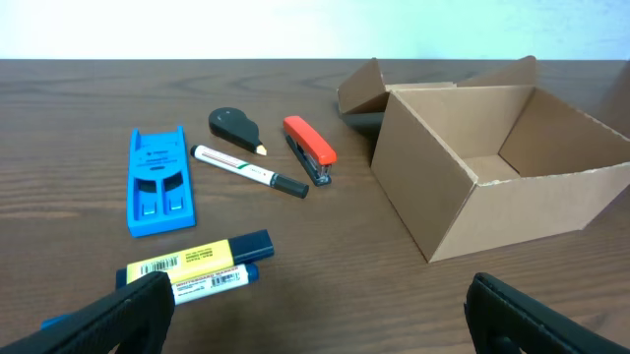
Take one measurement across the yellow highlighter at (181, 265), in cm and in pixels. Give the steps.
Real span ≈ 11.4 cm
Opposite edges: (116, 282), (270, 243)
Span in the image = √((270 − 116)² + (282 − 243)²) = 159 px
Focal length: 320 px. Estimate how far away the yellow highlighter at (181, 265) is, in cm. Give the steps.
Depth = focal length × real span / span in the image = 320 × 11.4 / 159 = 22.9 cm
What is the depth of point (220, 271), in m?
0.241
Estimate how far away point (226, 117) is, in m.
0.393
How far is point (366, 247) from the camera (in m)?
0.290
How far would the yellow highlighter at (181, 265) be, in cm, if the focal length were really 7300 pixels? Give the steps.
Depth = focal length × real span / span in the image = 7300 × 11.4 / 159 = 523.4 cm
